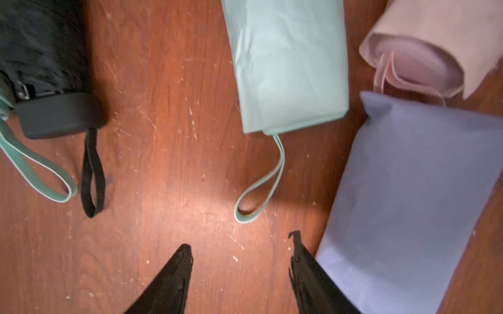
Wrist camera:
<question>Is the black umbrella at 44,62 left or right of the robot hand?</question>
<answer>Left, I think.</answer>
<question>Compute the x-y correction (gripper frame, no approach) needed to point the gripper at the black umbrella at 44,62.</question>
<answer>Move 0.135m left and 0.087m up.</answer>
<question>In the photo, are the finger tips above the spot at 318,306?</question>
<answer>Yes.</answer>
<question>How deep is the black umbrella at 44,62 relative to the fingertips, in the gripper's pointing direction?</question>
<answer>I'd say 0.067m.</answer>
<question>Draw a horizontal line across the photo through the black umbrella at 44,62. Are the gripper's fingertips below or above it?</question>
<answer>The gripper's fingertips appear below the black umbrella at 44,62 in the photo.</answer>
